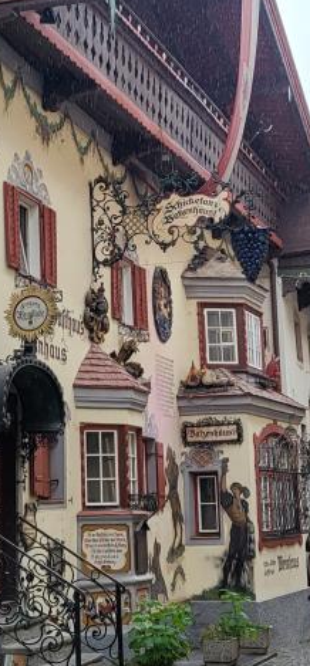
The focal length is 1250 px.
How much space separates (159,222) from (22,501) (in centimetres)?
460

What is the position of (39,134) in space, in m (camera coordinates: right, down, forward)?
(-1.52, -2.62, 16.44)

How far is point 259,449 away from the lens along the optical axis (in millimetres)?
22160

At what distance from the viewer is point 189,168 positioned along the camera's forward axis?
20069mm

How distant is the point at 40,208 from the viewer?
16.4 meters

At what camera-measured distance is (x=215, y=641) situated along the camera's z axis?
1766 cm

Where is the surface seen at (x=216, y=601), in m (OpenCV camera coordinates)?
(1.03, 4.46, 20.99)

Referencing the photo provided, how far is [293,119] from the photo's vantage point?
25.9 metres

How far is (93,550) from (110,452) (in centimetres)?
139

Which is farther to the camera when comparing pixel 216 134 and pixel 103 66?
pixel 216 134

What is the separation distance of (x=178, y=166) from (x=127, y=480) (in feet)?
17.7

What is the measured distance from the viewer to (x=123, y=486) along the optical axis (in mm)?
17437

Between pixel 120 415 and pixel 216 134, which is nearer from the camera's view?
pixel 120 415

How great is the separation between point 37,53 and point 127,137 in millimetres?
3217

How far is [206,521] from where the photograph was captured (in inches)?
854

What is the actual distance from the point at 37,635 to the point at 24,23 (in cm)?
714

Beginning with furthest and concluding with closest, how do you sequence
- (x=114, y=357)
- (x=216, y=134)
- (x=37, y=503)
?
(x=216, y=134)
(x=114, y=357)
(x=37, y=503)

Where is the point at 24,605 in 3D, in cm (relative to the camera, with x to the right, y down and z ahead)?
(-150, 315, 1461)

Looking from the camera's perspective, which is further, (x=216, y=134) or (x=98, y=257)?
(x=216, y=134)

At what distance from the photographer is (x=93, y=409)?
17311 millimetres

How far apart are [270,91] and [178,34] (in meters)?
2.63

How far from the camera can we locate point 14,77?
51.6ft

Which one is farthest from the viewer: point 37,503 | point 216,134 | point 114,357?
point 216,134
